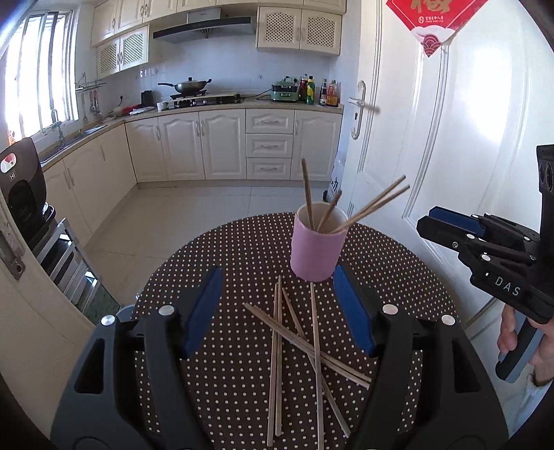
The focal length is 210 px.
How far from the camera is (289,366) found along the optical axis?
224 mm

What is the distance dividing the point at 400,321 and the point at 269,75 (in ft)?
7.470

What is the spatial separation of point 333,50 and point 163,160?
6.225 feet

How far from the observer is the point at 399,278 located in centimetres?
34.1

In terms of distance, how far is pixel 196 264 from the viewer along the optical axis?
0.357 metres

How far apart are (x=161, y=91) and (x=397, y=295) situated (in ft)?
8.406

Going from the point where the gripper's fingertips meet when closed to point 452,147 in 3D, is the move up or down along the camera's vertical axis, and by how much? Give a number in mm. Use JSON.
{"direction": "up", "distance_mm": 193}

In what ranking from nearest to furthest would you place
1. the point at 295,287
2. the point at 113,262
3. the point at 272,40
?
1. the point at 295,287
2. the point at 113,262
3. the point at 272,40

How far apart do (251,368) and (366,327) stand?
0.225 m

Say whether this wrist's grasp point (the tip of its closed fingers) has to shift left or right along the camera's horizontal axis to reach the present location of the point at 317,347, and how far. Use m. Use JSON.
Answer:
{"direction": "right", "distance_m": 0.050}

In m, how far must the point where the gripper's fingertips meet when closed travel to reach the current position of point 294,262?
0.215

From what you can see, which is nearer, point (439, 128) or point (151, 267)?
point (439, 128)

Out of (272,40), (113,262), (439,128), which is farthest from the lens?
(272,40)

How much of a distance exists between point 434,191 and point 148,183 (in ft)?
7.553

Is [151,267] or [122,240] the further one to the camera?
[122,240]

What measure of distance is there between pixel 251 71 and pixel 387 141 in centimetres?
178.8

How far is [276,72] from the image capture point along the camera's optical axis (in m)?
1.805

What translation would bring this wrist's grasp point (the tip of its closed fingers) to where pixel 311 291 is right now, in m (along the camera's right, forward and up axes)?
(0.049, 0.168, -0.079)

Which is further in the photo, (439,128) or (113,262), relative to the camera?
(113,262)

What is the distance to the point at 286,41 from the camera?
4.683 feet

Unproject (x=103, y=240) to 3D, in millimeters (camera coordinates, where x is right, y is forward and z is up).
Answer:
(-1368, 1246, -206)

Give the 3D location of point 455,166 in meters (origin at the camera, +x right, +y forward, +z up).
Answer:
(0.414, 0.363, 0.111)

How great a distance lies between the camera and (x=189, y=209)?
5.354 ft

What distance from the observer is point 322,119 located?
1.633m

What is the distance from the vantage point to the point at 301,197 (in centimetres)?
186.5

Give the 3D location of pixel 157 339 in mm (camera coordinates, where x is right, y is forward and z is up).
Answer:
(-41, 54, -42)

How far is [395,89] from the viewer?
51.4cm
